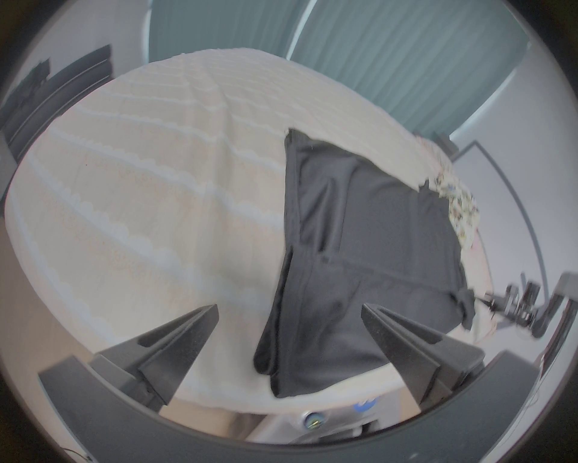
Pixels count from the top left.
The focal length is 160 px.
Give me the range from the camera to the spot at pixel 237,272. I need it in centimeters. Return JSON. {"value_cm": 12.3}
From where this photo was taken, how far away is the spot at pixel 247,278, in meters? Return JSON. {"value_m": 0.125}
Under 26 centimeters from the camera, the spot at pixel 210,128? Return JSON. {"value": true}
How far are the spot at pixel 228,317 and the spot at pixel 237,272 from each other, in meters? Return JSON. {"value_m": 0.036}
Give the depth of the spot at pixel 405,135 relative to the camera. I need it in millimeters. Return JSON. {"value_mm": 731}
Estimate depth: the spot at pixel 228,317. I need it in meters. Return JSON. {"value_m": 0.106}
